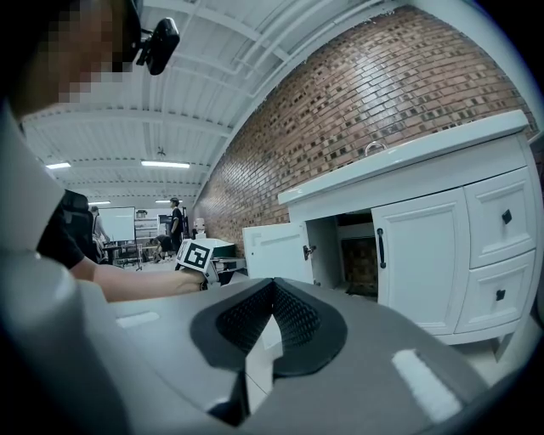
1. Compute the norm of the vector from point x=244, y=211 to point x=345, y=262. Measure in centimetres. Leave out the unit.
148
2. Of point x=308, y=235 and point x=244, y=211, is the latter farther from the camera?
yes
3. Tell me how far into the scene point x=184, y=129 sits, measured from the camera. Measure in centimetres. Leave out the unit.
205
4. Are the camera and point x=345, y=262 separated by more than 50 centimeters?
yes
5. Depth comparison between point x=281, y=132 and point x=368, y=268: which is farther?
point x=281, y=132
